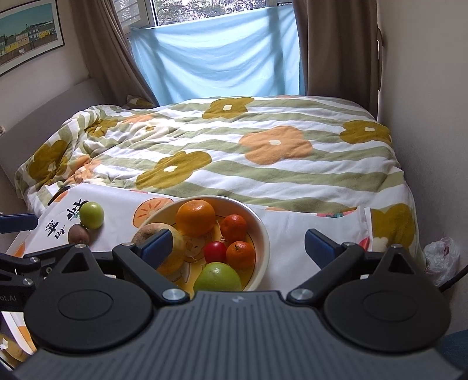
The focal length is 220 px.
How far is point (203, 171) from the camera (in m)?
0.746
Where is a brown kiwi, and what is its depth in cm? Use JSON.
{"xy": [77, 233], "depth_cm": 31.7}
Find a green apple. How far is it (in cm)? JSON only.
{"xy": [92, 214], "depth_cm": 34.7}
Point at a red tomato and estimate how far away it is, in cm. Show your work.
Location: (215, 252)
Edges: (203, 253), (226, 251)
Apparent size = √((226 - 203)² + (253 - 251)²) = 23 px
Real size ≈ 3.0 cm
Distance = focal length · real size / apparent size = 220 · 3.0 / 23 = 28.7 cm
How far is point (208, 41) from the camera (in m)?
1.342
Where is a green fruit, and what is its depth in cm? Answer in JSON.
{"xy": [218, 276], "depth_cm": 21.5}
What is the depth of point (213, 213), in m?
0.313
